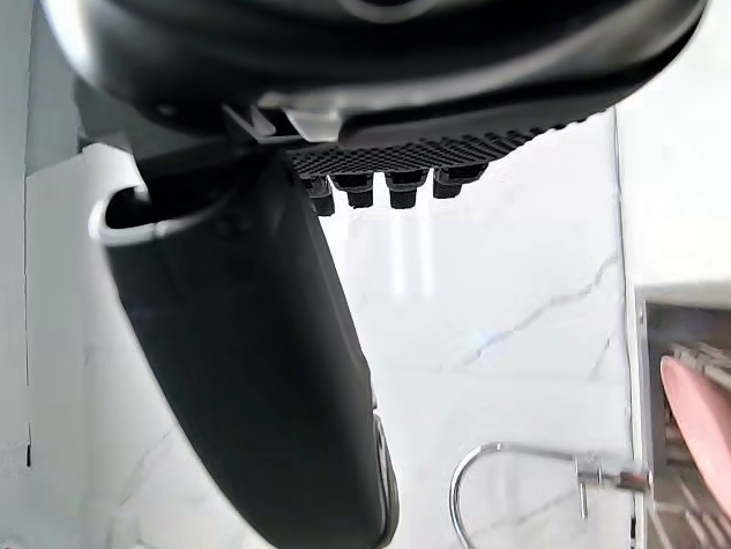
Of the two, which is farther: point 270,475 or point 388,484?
point 388,484

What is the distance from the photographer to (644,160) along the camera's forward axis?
0.512 metres

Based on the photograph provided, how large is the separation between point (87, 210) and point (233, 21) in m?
1.497

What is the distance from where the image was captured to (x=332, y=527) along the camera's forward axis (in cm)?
7.9

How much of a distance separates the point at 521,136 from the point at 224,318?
6.1 cm

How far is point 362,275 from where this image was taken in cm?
87.1

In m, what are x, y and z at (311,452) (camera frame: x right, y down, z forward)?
(-0.010, 0.034, 0.067)

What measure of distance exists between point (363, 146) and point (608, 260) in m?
0.737

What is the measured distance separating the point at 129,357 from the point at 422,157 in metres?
1.233

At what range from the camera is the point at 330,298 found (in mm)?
64

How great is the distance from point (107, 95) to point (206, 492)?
42.09 inches

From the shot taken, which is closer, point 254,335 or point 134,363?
point 254,335

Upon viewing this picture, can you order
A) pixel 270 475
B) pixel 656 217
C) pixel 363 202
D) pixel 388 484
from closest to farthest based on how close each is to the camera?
pixel 270 475
pixel 388 484
pixel 363 202
pixel 656 217

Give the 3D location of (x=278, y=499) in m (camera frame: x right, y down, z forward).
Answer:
(-0.017, 0.045, 0.070)

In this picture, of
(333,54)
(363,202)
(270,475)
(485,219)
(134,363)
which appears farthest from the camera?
(134,363)

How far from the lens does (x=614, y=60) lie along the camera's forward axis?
0.153 feet

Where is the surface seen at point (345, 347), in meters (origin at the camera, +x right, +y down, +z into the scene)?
(-0.004, 0.014, 0.067)

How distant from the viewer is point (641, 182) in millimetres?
520

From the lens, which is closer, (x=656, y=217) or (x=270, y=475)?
(x=270, y=475)

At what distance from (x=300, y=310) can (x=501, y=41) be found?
47mm

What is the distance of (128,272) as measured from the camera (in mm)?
49

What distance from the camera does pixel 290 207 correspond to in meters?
0.056

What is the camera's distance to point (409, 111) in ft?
0.180
